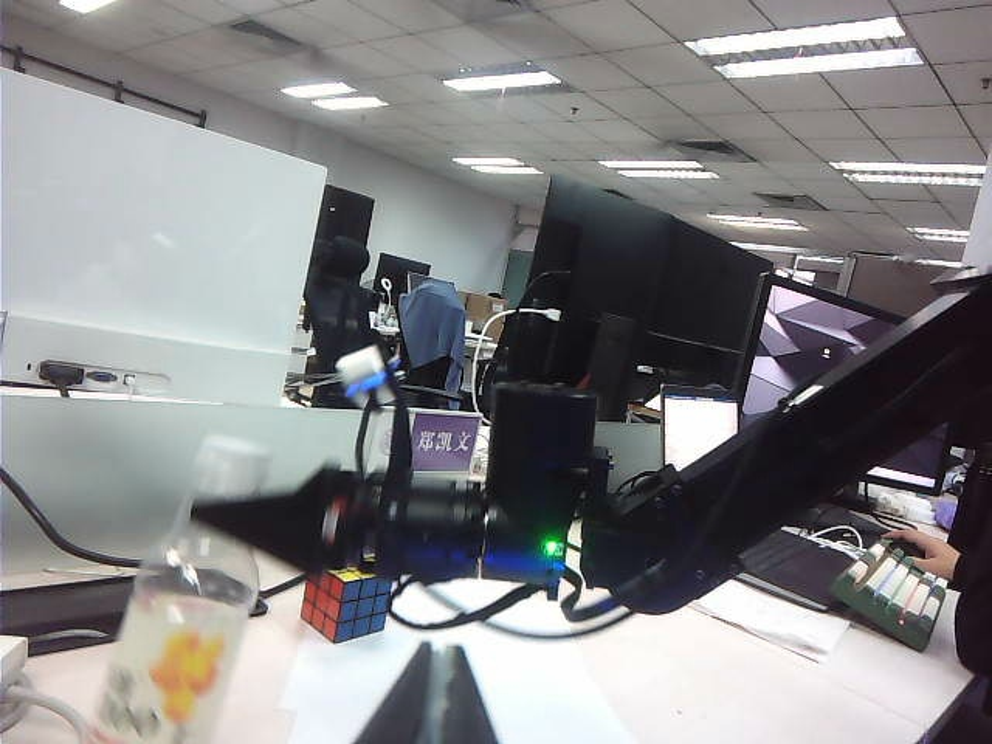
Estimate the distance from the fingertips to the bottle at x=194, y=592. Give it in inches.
Approximately 12.7 in.
